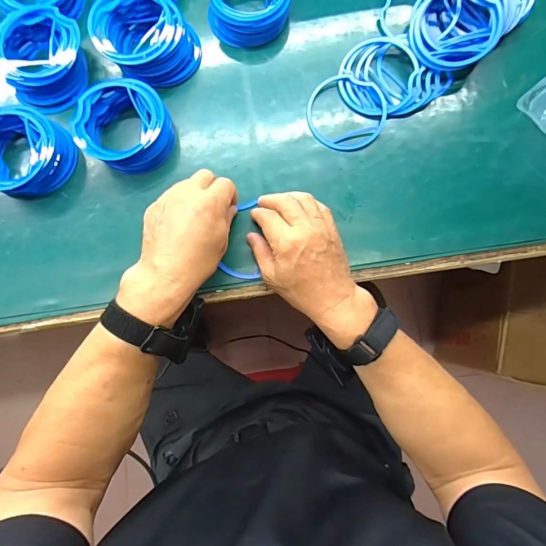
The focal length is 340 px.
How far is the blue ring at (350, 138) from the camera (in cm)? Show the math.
Opposite edges: (306, 112), (387, 112)
Real size ≈ 9.7 cm
Size in the image = 387 − 306 = 81 px
Depth = focal length × real size ÷ size in the image = 340 × 9.7 ÷ 81 = 40.7 cm
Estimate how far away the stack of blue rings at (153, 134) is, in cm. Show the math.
Opposite edges: (71, 126), (175, 126)
Real size ≈ 12.0 cm
Size in the image = 175 − 71 = 104 px
Depth = focal length × real size ÷ size in the image = 340 × 12.0 ÷ 104 = 39.2 cm
